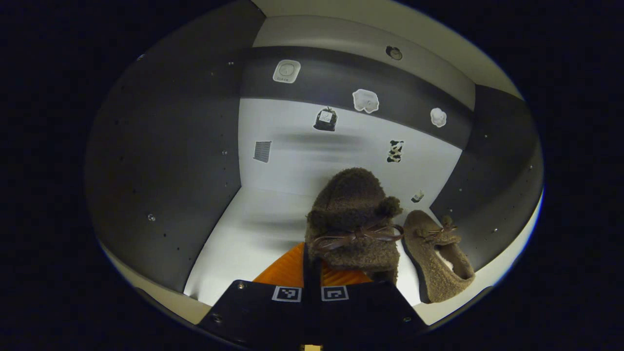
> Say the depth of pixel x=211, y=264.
About 15.2 cm from the camera.
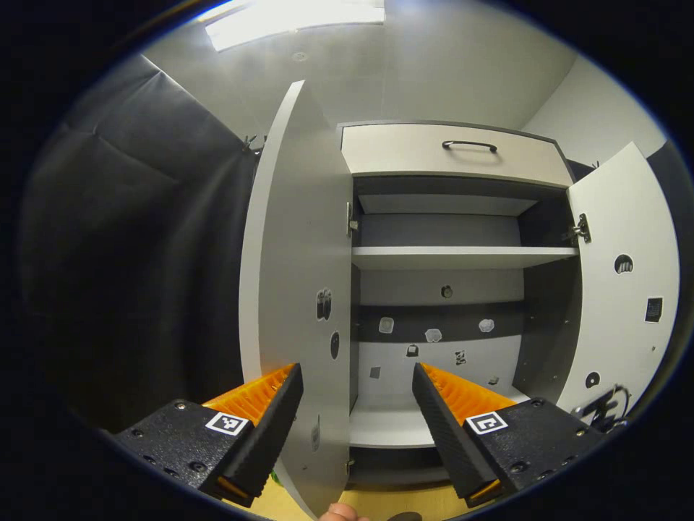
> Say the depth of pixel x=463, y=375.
About 69.2 cm from the camera.
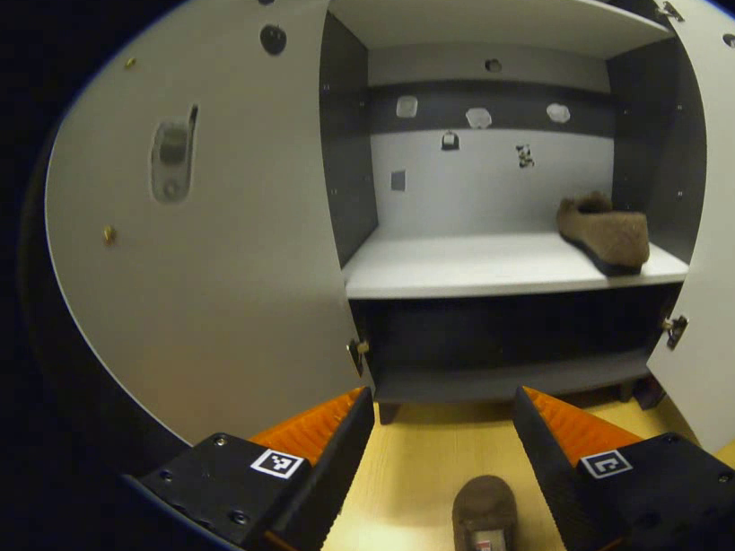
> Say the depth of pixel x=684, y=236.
About 23.6 cm from the camera.
